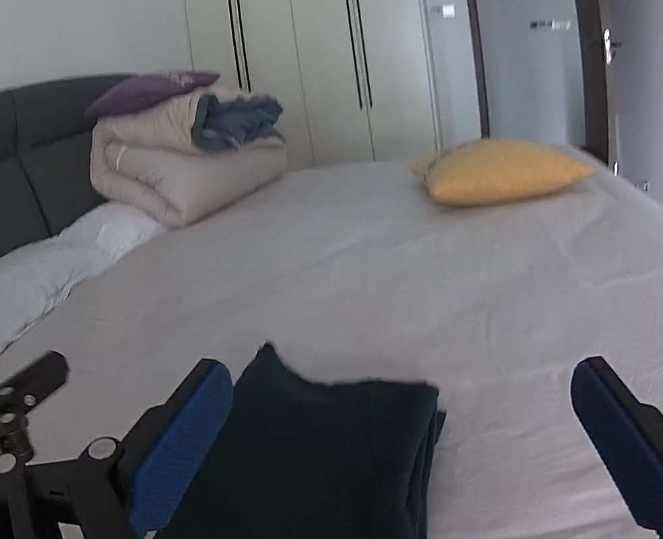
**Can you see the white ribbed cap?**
No

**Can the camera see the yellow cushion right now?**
Yes

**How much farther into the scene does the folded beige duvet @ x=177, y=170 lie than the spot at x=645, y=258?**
Roughly 0.78m

